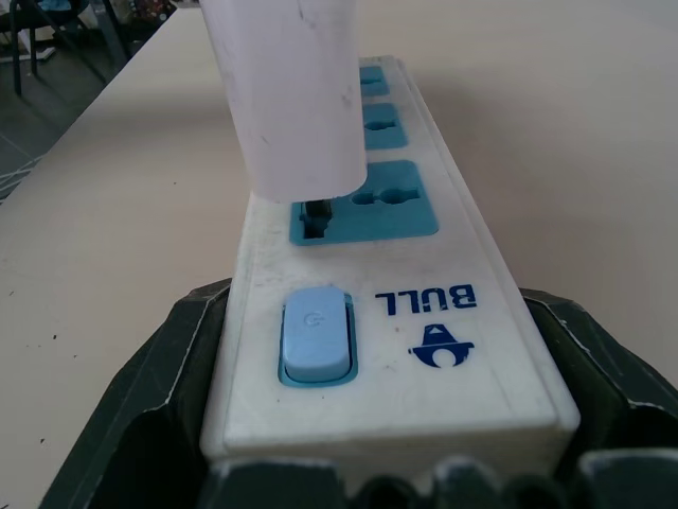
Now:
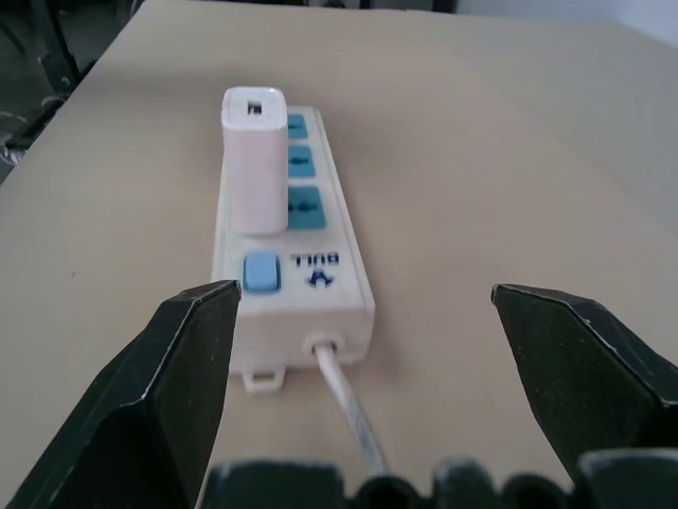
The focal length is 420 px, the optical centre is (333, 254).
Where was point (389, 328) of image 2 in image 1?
hidden
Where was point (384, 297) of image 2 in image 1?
hidden
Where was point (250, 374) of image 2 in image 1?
hidden
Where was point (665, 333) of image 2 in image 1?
out of view
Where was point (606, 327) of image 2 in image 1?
on the gripper
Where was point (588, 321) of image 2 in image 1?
on the gripper
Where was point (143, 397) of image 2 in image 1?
on the gripper
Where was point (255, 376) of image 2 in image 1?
hidden
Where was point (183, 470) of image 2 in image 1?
on the gripper
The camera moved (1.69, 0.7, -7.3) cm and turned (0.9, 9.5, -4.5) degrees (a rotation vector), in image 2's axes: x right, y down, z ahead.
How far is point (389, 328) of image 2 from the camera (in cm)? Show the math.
Match in image 1: hidden, so can't triangulate
Depth ~ 19.2 cm
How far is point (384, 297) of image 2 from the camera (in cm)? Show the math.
Match in image 1: hidden, so can't triangulate
Depth ~ 20.7 cm
